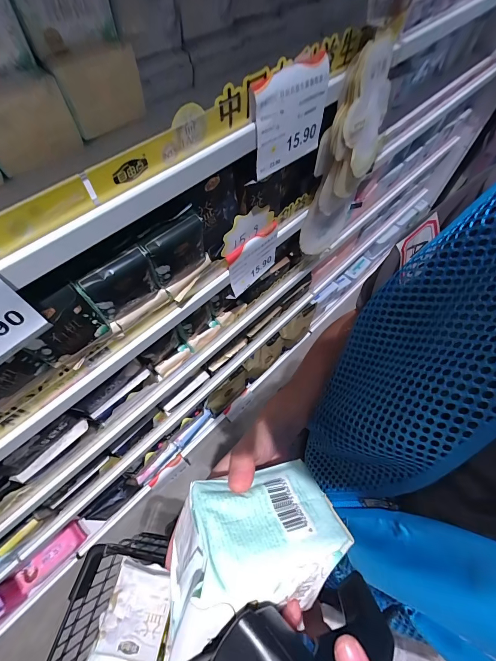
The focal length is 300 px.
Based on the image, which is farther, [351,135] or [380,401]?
[351,135]

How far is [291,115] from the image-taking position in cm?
40.5

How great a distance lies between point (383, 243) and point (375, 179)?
0.694 m

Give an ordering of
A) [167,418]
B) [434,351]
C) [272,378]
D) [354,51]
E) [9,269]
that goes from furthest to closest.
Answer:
1. [272,378]
2. [167,418]
3. [354,51]
4. [9,269]
5. [434,351]

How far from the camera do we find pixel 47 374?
0.425 meters

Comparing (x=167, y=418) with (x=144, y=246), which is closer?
(x=144, y=246)

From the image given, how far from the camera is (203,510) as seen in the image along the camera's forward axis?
0.628 ft

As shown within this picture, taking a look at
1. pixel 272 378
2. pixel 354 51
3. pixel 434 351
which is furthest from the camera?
pixel 272 378

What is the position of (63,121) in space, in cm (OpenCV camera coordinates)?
(-20.6, -23.4, 33.4)

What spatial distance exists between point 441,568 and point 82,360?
0.477m

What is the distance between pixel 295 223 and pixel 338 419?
51.5 centimetres

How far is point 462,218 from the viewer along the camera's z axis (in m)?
0.225

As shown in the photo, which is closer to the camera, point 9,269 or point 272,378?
point 9,269

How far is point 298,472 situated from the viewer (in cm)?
24.4

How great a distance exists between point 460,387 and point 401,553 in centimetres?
15.5

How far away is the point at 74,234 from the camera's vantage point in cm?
32.6

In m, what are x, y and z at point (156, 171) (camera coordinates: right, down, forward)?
(-0.106, -0.184, 0.345)

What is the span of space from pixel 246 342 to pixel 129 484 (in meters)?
0.623

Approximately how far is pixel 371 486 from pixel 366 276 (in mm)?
1493

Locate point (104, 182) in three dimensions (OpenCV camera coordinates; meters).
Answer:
(-0.149, -0.154, 0.310)

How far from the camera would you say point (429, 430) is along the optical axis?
202mm

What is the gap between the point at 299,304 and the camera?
1.204 metres

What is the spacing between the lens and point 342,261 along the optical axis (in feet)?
4.229
